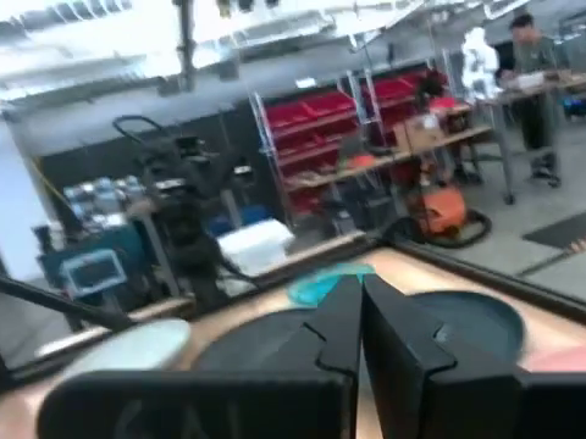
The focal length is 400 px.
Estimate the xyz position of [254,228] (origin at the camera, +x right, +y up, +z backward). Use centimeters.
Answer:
(-27.0, -6.6, -286.5)

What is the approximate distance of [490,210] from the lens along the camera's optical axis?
357.4 centimetres

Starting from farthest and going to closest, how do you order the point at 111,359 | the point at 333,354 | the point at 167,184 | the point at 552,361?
the point at 111,359
the point at 167,184
the point at 552,361
the point at 333,354

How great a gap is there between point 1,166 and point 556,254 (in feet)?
15.495

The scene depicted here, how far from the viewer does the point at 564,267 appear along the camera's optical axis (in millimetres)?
2184

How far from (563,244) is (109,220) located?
2.906 m

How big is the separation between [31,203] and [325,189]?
9.365 ft

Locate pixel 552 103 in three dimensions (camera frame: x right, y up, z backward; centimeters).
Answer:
(243.1, 109.4, -353.3)

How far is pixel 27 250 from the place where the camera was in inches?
155.55

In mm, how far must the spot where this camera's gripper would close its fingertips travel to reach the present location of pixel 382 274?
585

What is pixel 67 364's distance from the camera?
682 millimetres

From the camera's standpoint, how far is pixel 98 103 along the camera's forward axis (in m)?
4.235

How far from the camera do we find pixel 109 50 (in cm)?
425.5

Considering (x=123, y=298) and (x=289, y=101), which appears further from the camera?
(x=289, y=101)

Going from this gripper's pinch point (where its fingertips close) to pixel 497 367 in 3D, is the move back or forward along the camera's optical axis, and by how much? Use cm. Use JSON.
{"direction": "back", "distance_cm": 5.3}

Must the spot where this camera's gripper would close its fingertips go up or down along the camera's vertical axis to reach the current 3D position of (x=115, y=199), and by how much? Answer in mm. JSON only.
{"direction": "up", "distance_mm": 143}

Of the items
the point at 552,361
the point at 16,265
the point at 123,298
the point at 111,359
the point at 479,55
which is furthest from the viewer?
the point at 16,265

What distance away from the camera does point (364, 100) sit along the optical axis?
13.978 ft

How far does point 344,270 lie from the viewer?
0.731 m

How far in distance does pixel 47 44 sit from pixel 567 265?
492.0 centimetres

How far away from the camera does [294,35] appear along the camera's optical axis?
14.714 feet

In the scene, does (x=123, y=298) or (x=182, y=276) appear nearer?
(x=182, y=276)

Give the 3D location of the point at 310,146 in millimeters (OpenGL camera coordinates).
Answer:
(190, 752, -4102)

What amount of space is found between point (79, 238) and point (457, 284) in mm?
2434

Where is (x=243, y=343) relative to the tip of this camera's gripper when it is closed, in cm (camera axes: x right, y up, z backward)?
(-8.5, -15.1, -44.0)

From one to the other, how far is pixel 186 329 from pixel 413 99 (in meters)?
4.202

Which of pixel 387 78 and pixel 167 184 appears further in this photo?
pixel 387 78
